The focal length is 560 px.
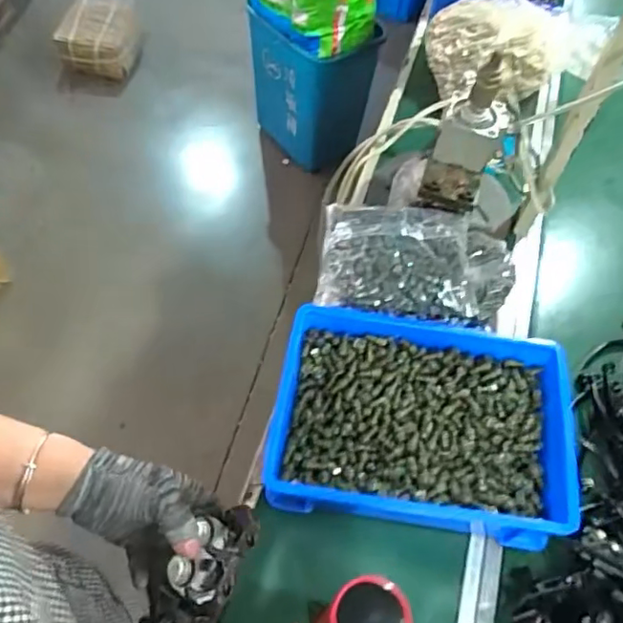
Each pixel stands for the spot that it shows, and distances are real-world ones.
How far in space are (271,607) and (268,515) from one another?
0.109 m

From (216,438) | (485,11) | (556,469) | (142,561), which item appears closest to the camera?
(142,561)

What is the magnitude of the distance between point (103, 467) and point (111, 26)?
7.300 ft

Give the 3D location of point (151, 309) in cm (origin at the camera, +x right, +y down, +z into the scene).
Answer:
(-52.1, -0.3, 183.4)

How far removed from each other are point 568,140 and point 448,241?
227 millimetres

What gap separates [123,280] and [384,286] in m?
1.325

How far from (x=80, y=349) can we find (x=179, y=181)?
782 millimetres

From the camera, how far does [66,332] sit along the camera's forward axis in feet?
5.574

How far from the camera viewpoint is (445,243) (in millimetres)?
759

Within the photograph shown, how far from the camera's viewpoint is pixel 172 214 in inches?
81.31

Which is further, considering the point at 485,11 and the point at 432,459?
the point at 485,11

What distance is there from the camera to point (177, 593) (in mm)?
413

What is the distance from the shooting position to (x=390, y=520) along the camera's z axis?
69.2 centimetres

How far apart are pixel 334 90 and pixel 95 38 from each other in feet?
3.465

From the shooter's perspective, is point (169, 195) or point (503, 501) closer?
point (503, 501)

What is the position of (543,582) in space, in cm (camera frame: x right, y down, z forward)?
(26.3, 30.8, 62.2)

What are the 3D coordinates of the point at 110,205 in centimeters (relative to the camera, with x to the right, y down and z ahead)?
(-70.8, -36.6, 200.7)

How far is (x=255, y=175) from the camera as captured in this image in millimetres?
2132

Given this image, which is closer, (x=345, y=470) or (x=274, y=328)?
(x=345, y=470)

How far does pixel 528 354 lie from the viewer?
0.744 metres

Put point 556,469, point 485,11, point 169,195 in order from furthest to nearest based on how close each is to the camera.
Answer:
point 169,195
point 485,11
point 556,469

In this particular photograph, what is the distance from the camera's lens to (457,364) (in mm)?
745

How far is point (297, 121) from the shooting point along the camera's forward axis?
1909 mm
